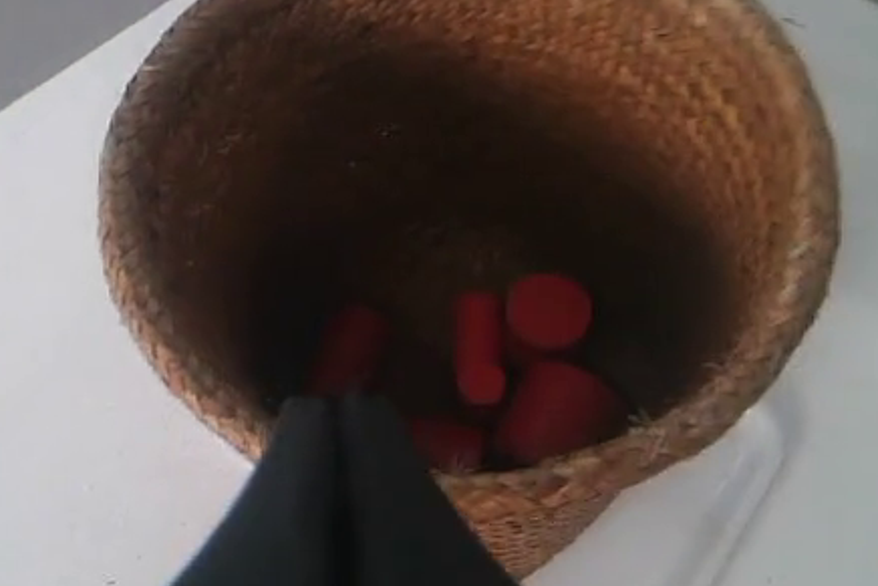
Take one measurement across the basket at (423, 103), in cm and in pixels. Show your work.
Physical size: about 26.1 cm
Edges: (148, 60), (791, 347)
Apparent size = sqrt((791 - 148)^2 + (347 - 60)^2) = 704 px
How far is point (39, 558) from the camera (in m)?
0.542
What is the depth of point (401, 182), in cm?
56.2
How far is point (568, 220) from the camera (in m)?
0.538
